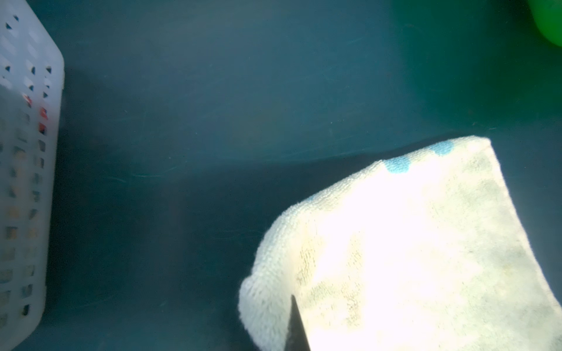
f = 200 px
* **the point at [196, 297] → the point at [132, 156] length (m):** 0.109
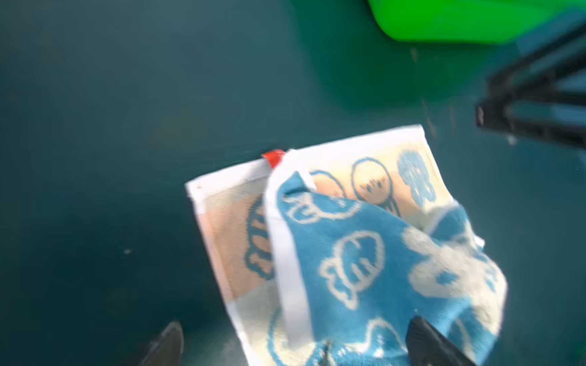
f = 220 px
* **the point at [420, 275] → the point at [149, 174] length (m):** 0.179
